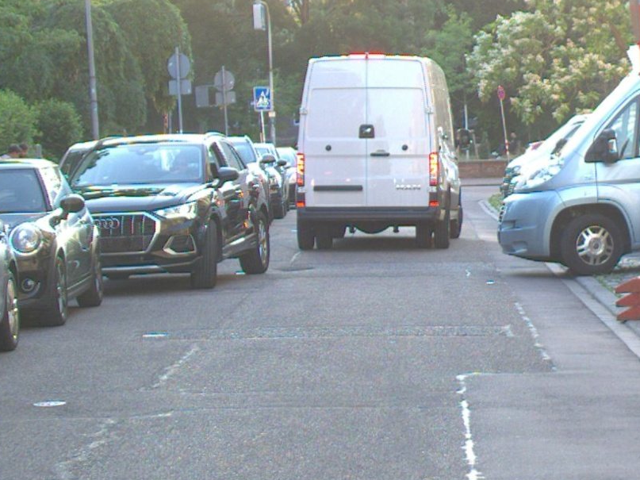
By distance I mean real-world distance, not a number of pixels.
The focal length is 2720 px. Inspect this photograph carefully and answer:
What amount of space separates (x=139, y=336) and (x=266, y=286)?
22.3 ft

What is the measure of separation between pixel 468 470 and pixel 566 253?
16.2 metres

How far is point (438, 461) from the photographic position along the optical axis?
43.4ft

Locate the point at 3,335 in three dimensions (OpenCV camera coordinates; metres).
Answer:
(-2.20, 0.66, 19.08)

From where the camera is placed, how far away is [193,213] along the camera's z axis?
89.5ft

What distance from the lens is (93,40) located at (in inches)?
2482

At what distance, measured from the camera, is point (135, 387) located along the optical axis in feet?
56.4

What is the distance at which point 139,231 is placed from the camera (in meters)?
27.3

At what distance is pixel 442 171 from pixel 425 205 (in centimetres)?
49

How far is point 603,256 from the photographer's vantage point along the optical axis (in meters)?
28.8

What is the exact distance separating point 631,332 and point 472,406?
576 cm

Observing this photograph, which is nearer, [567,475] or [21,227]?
[567,475]

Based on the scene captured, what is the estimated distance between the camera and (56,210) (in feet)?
78.2

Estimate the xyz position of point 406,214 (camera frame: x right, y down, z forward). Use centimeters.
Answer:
(114, -34, 3566)

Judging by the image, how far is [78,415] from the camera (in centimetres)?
1582

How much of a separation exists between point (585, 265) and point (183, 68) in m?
45.0

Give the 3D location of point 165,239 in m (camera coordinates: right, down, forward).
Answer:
(-1.53, -0.01, 27.10)

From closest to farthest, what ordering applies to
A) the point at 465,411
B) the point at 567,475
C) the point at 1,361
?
the point at 567,475, the point at 465,411, the point at 1,361

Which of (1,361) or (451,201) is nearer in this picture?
(1,361)

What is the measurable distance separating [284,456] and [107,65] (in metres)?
58.7

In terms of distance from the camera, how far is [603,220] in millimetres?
29078

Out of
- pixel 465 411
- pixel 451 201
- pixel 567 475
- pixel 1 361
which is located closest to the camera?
pixel 567 475
